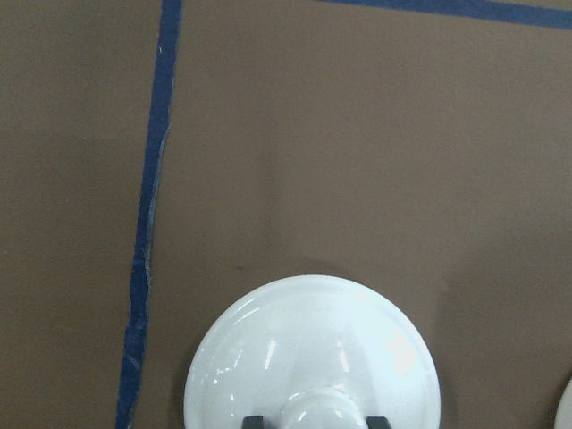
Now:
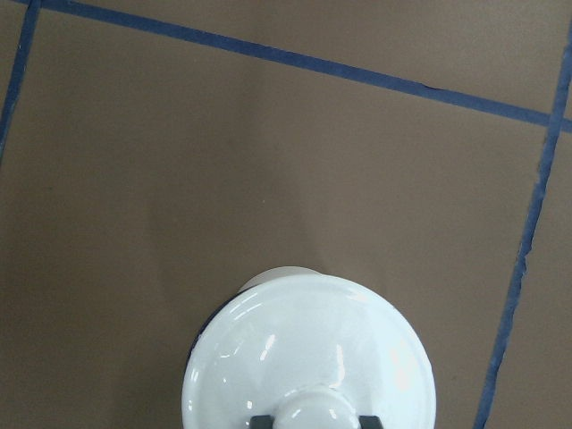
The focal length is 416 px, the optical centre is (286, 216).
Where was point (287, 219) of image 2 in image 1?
out of view
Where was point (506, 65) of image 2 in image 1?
out of view
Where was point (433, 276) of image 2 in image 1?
out of view
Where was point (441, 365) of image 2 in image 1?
out of view
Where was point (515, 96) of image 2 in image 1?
out of view
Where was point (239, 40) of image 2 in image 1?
[503, 0]
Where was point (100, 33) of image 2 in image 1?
[288, 13]
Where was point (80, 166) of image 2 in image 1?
[287, 225]
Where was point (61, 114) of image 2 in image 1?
[244, 146]
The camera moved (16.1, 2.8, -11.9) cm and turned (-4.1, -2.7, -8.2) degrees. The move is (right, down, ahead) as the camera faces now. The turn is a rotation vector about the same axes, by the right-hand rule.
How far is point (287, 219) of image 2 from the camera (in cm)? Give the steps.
Match in image 1: out of view, so can't triangulate
Depth by eye ≈ 30.6 cm
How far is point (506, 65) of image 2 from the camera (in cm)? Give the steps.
Match in image 1: out of view, so can't triangulate
Depth by eye ≈ 30.2 cm
